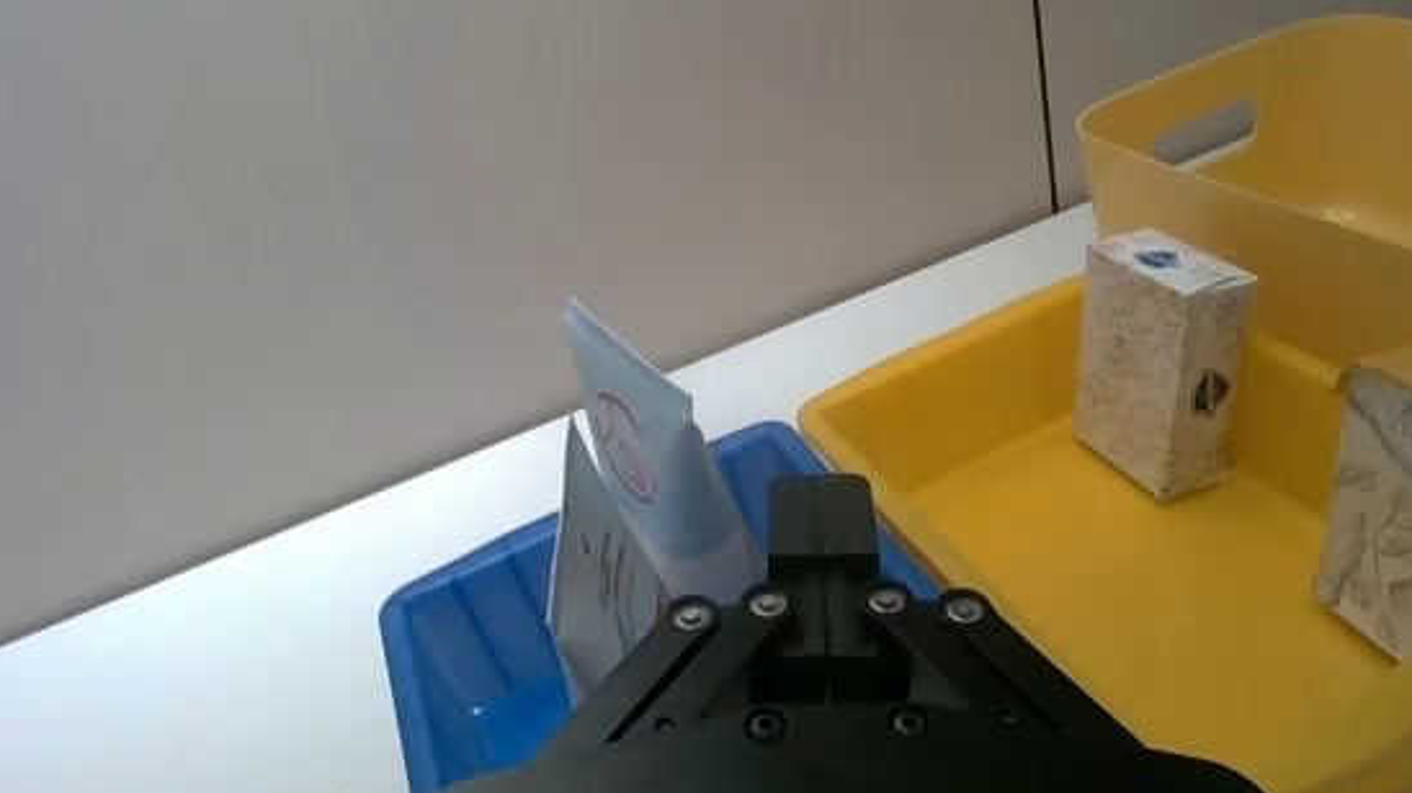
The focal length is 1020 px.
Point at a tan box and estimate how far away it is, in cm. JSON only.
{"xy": [1163, 315], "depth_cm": 39.6}
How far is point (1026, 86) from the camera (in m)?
0.66
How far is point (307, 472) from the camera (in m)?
0.55
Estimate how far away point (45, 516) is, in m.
0.50
